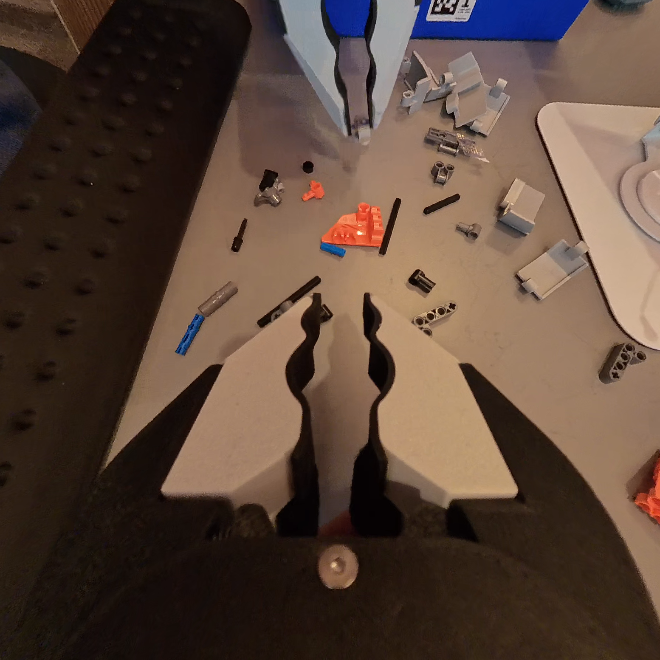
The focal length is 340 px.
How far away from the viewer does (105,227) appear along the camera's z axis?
7.42 inches

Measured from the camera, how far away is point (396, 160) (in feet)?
0.835

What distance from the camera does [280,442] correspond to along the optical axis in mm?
72

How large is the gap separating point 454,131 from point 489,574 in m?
0.307

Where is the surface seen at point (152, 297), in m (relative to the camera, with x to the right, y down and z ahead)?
(-0.096, -0.018, 0.190)

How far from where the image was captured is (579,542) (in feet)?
0.180

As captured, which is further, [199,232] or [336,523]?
[199,232]

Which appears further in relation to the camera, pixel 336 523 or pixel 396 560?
pixel 336 523

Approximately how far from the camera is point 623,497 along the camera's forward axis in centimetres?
18.1

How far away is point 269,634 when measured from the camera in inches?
1.71

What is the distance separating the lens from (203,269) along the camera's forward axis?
0.208 metres

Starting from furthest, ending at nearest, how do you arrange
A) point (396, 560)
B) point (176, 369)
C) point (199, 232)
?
point (199, 232)
point (176, 369)
point (396, 560)

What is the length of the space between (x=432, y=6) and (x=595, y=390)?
32.7 centimetres

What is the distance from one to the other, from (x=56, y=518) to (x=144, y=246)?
132 mm

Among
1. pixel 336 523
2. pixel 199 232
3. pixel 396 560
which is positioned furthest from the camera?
pixel 199 232

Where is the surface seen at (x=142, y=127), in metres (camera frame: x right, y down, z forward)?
(-0.114, -0.124, 0.214)

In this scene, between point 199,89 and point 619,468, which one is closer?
point 619,468

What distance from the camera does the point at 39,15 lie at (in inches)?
54.87

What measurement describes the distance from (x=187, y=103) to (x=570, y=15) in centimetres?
35.3

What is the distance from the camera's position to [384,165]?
252mm

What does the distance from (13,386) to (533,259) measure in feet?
0.990

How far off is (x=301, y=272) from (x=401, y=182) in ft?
0.347

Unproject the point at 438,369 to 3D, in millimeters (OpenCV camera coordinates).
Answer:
(30, 11, 92)
